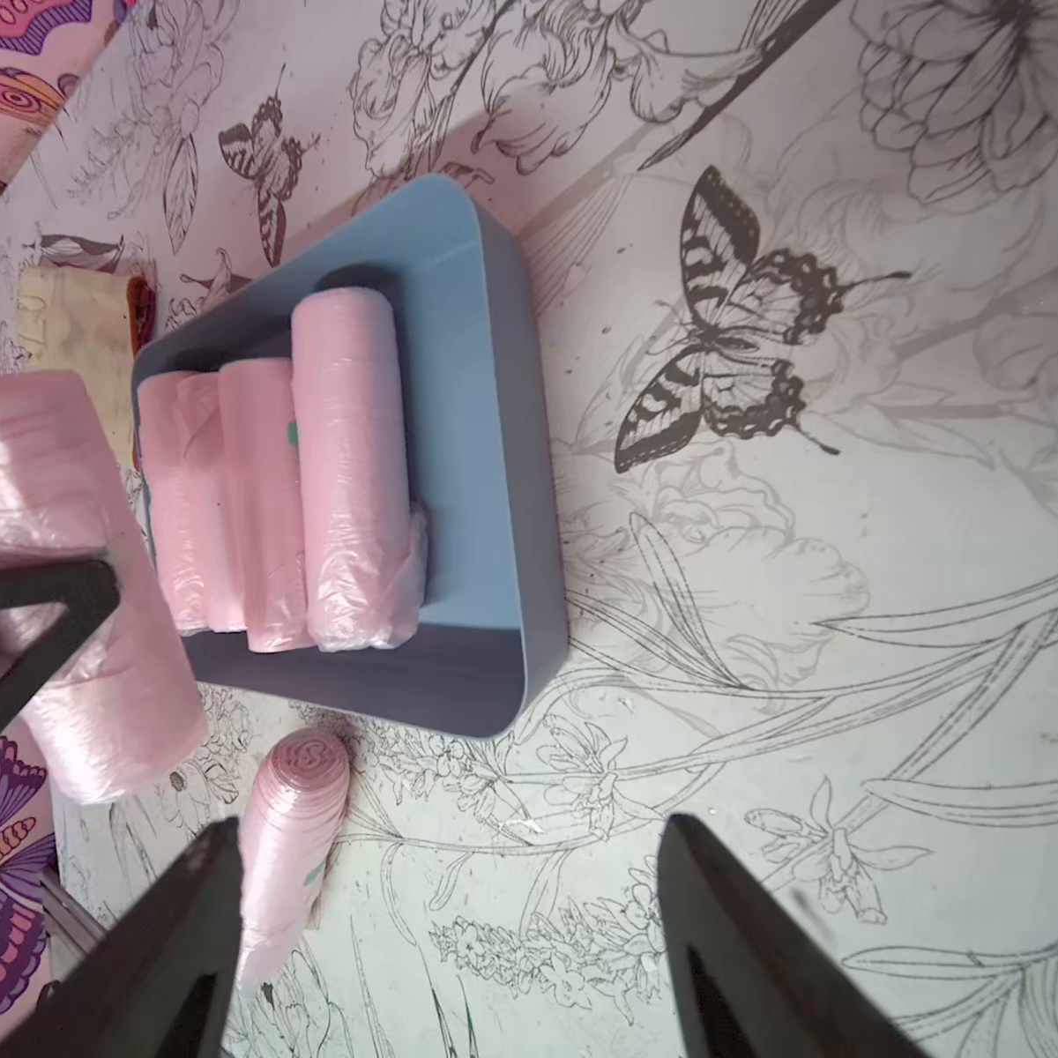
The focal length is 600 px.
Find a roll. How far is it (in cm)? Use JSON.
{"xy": [368, 553], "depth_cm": 24.3}
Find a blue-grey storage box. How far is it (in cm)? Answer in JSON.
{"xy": [420, 248], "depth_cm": 24.2}
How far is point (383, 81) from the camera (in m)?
0.266
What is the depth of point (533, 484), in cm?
21.1
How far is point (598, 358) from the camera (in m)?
0.213
